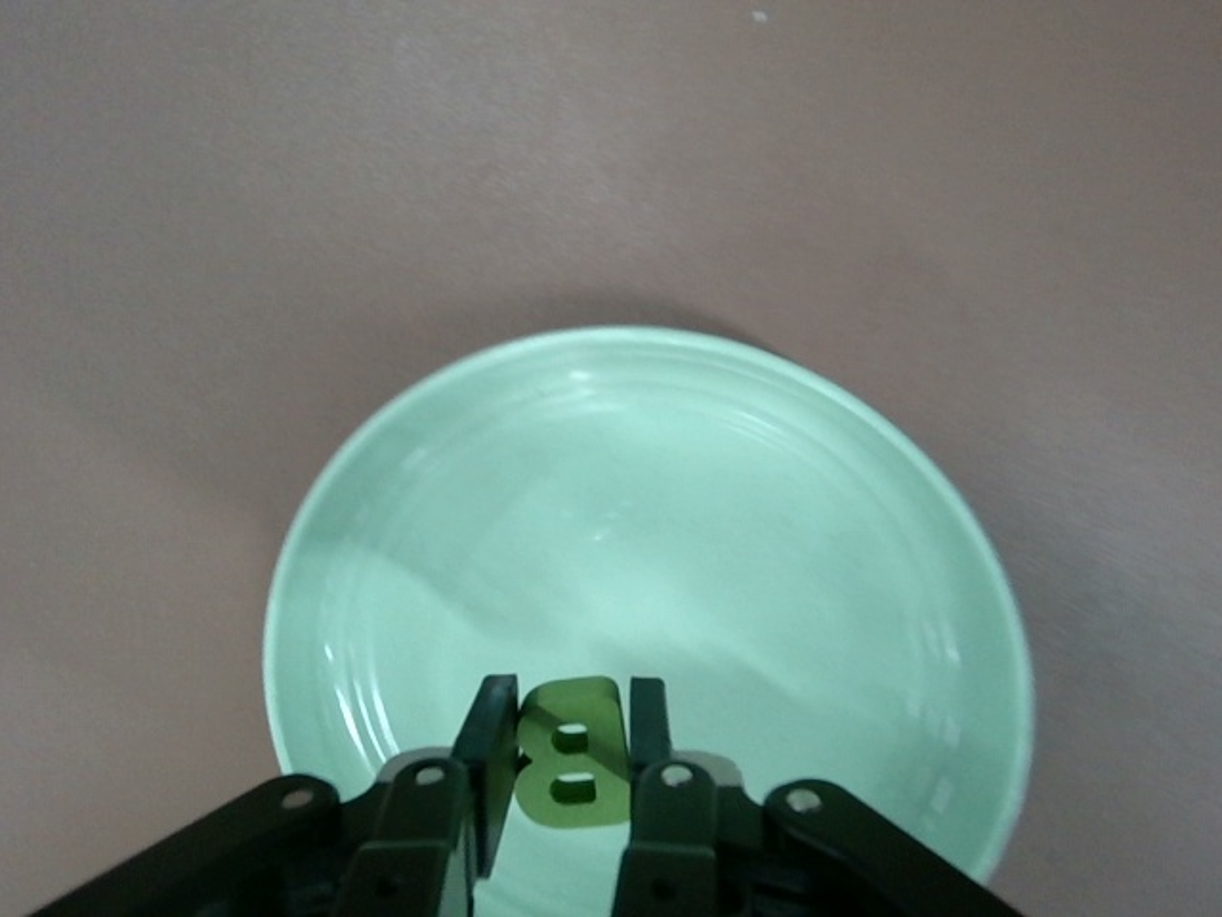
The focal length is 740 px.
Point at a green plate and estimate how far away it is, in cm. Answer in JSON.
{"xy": [621, 505], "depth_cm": 20.3}
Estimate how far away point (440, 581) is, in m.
0.213
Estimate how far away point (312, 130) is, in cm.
20.1
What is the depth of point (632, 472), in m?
0.200
